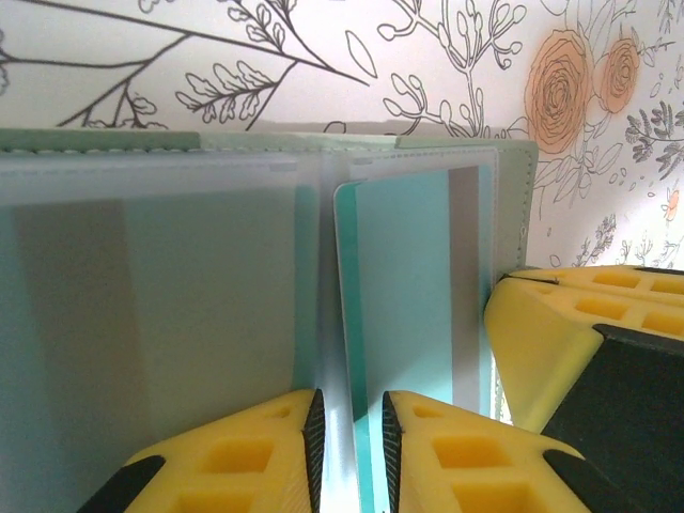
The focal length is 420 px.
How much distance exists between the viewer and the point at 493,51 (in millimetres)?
112

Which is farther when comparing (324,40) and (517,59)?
(517,59)

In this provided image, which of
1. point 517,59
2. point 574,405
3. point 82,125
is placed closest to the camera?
point 82,125

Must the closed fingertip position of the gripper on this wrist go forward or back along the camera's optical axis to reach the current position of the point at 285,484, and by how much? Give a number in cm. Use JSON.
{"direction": "back", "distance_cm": 3.7}

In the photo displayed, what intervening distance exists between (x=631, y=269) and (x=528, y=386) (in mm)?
48

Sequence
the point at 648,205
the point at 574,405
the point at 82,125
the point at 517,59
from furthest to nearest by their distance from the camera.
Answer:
1. the point at 648,205
2. the point at 517,59
3. the point at 574,405
4. the point at 82,125

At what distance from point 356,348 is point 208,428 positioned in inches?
1.37

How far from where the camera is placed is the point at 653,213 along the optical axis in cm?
20.8

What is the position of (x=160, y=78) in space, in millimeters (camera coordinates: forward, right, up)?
(68, -31, 30)

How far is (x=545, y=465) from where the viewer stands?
2.37 inches

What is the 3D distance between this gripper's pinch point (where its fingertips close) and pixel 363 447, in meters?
0.014

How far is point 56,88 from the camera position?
0.061 m

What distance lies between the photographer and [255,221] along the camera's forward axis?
0.240 feet

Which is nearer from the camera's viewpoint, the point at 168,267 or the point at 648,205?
the point at 168,267

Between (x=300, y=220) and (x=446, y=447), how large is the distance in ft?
0.157

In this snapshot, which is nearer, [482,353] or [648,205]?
[482,353]

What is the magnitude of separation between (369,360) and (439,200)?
42mm

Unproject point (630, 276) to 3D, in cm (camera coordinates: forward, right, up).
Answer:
(11.1, 7.7, -0.5)

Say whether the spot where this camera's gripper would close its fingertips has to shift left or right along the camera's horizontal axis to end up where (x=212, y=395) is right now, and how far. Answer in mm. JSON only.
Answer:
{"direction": "left", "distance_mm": 26}

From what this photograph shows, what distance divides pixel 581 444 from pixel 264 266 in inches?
3.05

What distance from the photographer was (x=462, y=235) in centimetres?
11.1

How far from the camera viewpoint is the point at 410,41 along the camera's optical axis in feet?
0.313

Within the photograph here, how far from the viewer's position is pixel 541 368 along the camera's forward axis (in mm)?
94

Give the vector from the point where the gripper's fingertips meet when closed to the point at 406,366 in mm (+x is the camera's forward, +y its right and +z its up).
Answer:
(11, 14, 7)

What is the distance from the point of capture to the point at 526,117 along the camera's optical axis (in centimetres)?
12.7

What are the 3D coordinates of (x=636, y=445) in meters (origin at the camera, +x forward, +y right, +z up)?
(0.082, 0.058, -0.037)
